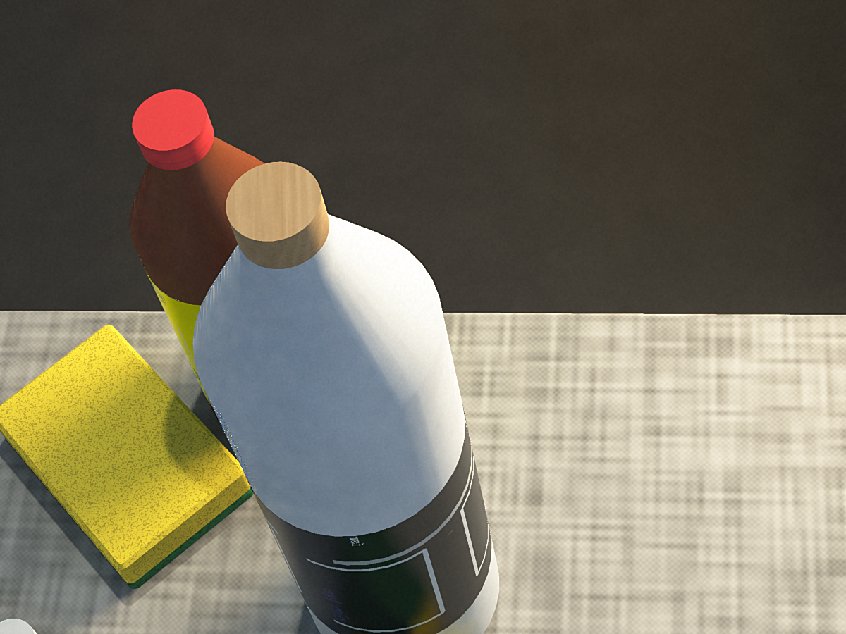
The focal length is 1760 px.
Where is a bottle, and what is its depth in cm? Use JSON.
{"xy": [346, 414], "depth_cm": 58.6}
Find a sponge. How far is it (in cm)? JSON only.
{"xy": [123, 455], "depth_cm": 83.4}
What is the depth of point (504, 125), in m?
1.928
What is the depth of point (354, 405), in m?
0.585
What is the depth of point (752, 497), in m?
0.812
